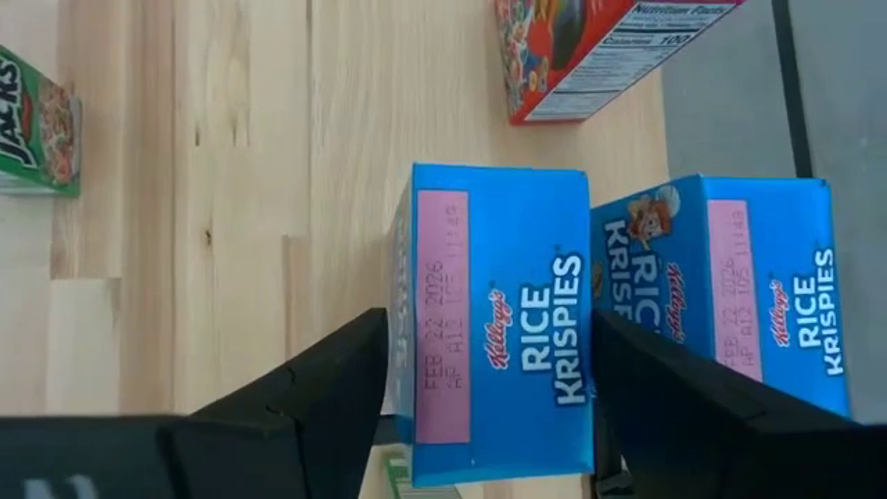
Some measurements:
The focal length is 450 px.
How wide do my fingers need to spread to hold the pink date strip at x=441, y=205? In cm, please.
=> 1.1 cm
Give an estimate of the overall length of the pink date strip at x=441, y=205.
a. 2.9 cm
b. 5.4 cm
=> b.
